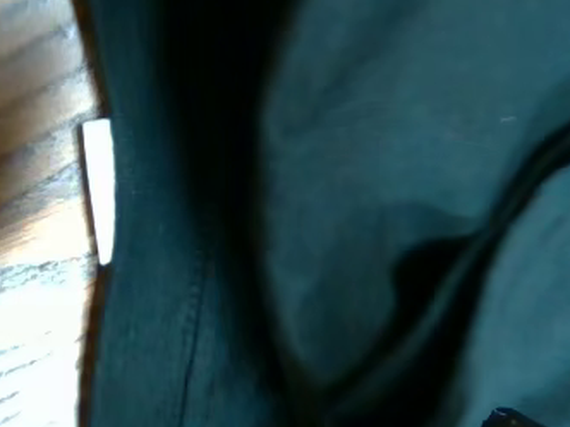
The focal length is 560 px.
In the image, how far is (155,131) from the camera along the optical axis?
0.10 metres

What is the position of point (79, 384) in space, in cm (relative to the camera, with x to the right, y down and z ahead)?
(-4.1, 3.4, 10.6)

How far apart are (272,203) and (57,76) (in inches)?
1.91

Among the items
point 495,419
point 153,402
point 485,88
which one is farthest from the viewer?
point 485,88

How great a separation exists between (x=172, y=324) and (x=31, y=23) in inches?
2.46

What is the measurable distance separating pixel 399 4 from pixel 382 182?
0.04 m

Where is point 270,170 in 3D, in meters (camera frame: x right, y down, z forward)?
(-0.003, -0.009, 0.113)

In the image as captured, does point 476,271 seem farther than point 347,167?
Yes

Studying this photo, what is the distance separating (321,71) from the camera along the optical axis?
11.2 cm

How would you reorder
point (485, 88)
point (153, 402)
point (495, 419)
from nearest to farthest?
1. point (495, 419)
2. point (153, 402)
3. point (485, 88)

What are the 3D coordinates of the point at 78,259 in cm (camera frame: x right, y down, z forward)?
(-3.8, 0.9, 9.9)

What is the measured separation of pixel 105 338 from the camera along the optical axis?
10.6 centimetres

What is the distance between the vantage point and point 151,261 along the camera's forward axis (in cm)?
10.7

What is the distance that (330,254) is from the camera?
0.13 metres

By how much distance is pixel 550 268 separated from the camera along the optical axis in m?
0.17

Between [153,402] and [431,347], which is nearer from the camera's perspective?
[153,402]

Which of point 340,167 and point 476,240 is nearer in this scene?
point 340,167

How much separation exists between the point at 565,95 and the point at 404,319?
7.3cm

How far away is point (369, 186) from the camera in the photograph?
0.422ft

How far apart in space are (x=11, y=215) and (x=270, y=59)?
0.179 feet

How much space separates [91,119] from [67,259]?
0.03m

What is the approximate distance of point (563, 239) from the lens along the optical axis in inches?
6.65

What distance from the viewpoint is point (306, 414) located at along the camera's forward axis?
141mm
